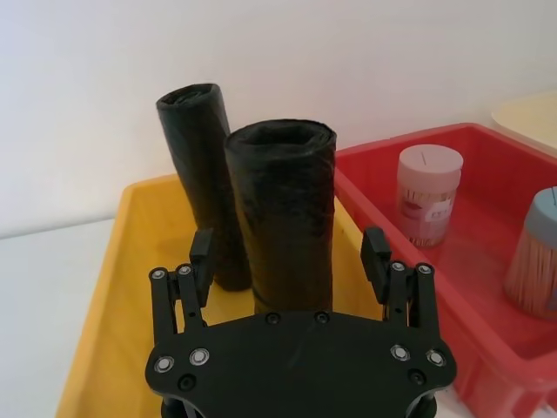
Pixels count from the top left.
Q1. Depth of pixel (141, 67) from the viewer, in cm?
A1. 32.3 centimeters

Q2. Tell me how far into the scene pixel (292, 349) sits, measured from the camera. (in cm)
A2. 10.5 centimeters

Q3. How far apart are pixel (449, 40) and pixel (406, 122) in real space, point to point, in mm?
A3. 99 millimeters

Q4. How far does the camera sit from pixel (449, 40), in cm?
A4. 38.4 centimeters

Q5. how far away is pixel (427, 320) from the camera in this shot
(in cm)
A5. 13.1 centimeters

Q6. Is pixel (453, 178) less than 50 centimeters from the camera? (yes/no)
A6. yes

